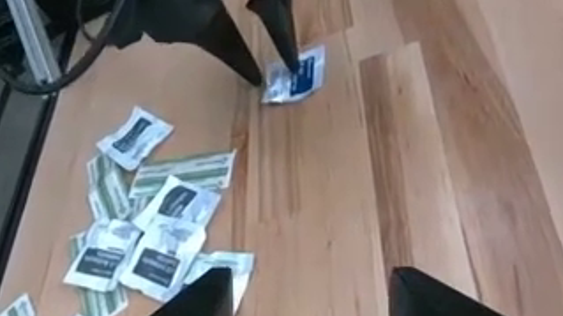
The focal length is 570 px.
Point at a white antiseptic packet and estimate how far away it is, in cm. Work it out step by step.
Pixel: (145, 129)
Edge pixels: (113, 160), (154, 116)
Size in pixels = √((154 − 113)² + (160 − 116)²) = 60 px
Real size ≈ 5.0 cm
Depth = focal length × real size ÷ size in pixels = 570 × 5.0 ÷ 60 = 47.5 cm
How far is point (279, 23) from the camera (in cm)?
39.3
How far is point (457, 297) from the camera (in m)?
0.09
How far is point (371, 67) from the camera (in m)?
0.40
